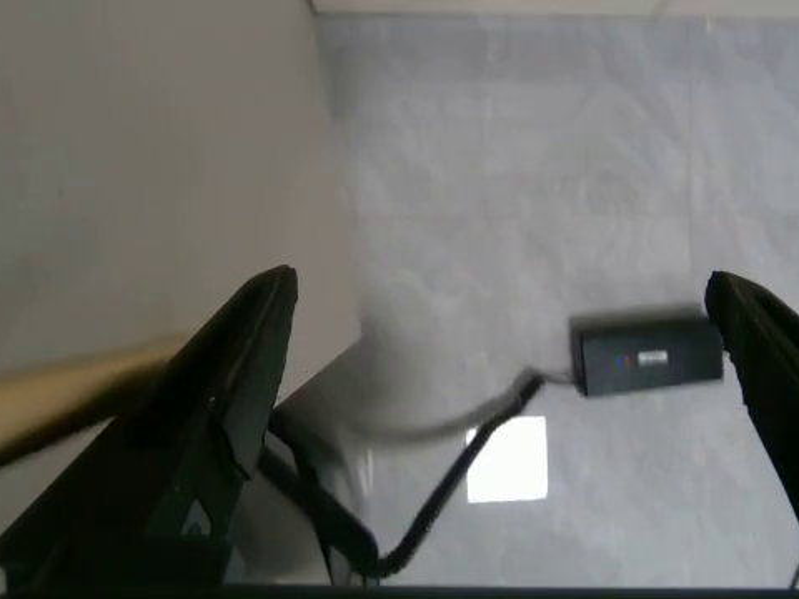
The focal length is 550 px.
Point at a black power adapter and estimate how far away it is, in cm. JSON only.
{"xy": [643, 350], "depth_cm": 77.9}
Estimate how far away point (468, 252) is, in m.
0.780
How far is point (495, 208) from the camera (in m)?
0.779
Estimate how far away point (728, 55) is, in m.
0.782
